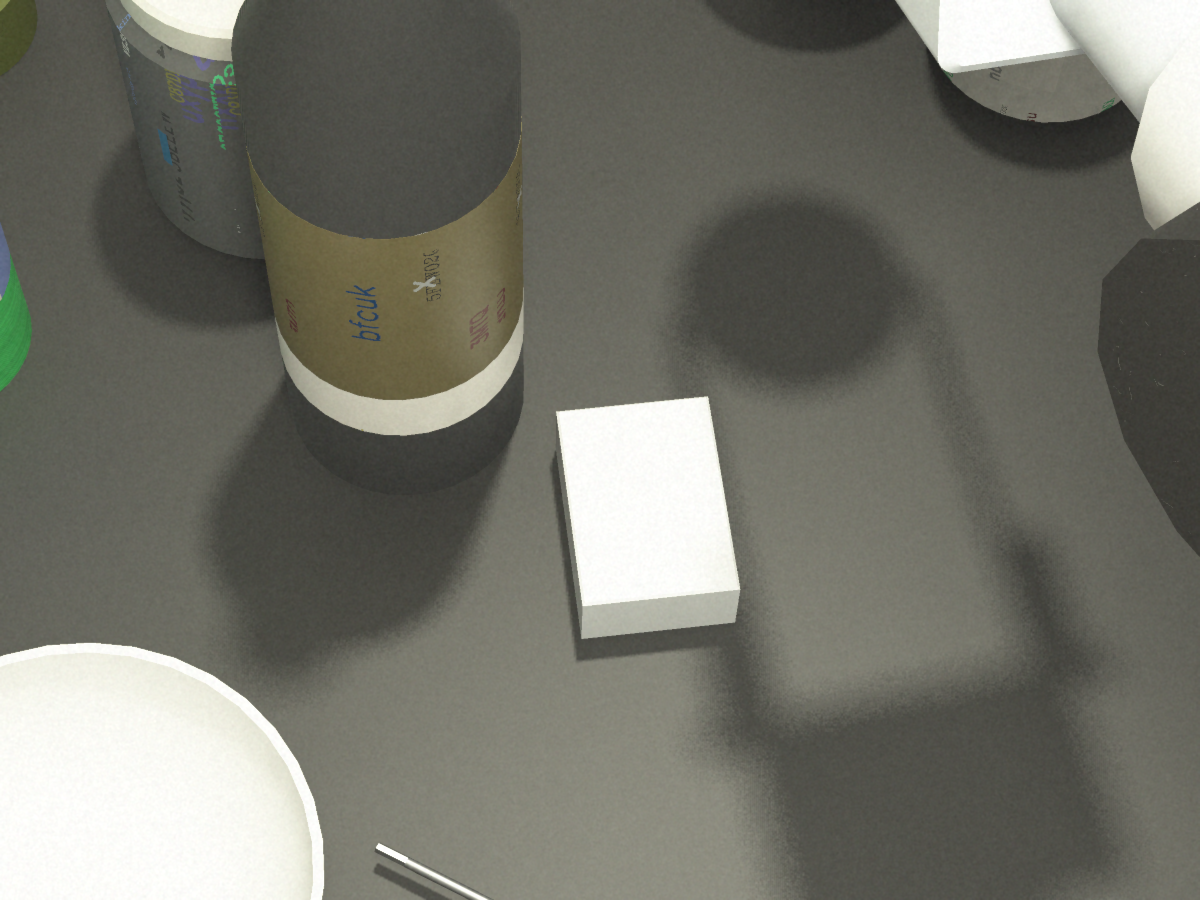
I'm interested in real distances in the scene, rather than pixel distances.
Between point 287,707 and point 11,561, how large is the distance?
101 mm

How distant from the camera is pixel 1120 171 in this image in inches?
35.60

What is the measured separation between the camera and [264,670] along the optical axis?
0.810 metres

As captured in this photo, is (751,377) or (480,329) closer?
(480,329)

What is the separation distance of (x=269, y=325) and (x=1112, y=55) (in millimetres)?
408

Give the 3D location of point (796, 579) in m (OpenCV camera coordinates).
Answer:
(0.062, 0.041, 0.829)

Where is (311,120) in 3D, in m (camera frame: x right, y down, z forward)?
(-0.073, -0.084, 0.671)

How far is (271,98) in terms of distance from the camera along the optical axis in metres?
0.676

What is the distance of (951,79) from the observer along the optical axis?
0.913 m

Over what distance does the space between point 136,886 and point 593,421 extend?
7.80 inches

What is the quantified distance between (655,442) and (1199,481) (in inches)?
15.00

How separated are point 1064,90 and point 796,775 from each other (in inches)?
10.13

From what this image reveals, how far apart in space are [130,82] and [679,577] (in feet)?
0.754

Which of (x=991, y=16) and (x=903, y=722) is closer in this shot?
(x=991, y=16)

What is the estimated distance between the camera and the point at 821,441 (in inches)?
33.55

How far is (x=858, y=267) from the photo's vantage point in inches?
34.79

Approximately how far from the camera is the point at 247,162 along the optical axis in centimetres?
82.4

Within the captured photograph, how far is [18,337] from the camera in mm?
849

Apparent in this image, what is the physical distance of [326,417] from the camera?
2.655 feet

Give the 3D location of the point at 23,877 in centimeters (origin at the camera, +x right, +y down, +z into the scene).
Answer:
(-16.9, 12.5, 77.3)

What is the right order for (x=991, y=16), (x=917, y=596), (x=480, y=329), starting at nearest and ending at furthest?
(x=991, y=16) < (x=480, y=329) < (x=917, y=596)

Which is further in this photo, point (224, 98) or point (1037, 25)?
point (224, 98)

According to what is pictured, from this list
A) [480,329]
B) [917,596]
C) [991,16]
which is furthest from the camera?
[917,596]
